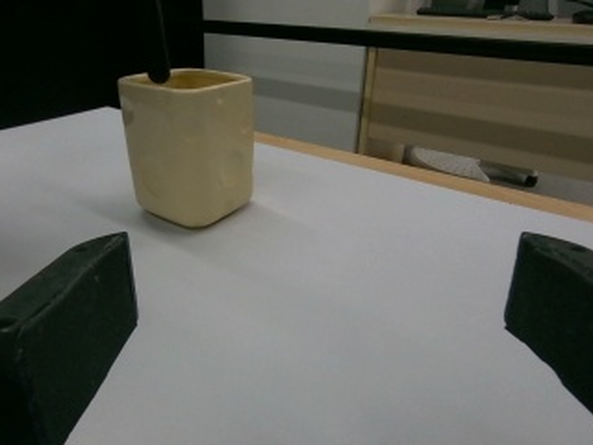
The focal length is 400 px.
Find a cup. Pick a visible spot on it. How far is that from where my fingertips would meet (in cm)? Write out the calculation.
Where the fingertips would meet: pixel (316, 245), depth ≈ 11.2 cm
Cup: pixel (188, 143), depth ≈ 28.0 cm
Ahead = object depth − fingertip depth = 28.0 − 11.2 = 16.8 cm
Right of the fingertips ≈ -7.6 cm
Down from the fingertips ≈ -6.1 cm
Straight-line distance = √(ahead² + right² + down²) = √(16.8² + (-7.6)² + (-6.1)²) = 19.4 cm
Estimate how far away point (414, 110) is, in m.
1.44
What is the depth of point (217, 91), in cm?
27.8
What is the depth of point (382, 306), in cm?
24.4
